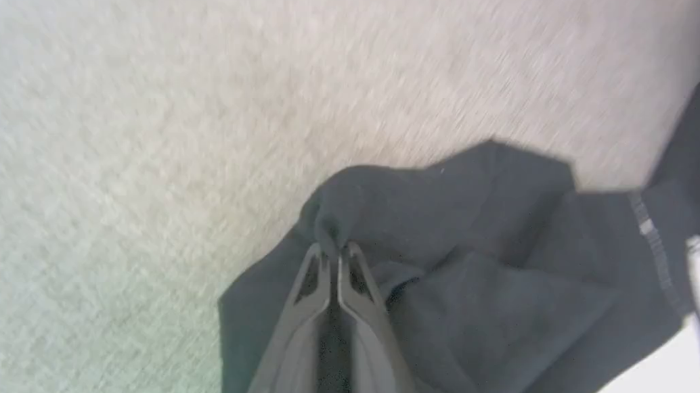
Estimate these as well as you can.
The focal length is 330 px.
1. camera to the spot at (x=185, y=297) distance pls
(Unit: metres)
about 0.132 metres
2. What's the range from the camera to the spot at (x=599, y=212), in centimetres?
about 14.4 centimetres
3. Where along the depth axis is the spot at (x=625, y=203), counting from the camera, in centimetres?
about 14.4 centimetres
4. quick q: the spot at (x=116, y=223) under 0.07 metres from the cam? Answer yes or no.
no
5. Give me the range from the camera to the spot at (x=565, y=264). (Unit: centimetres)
about 13.6 centimetres
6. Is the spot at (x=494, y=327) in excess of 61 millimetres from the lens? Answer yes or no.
yes
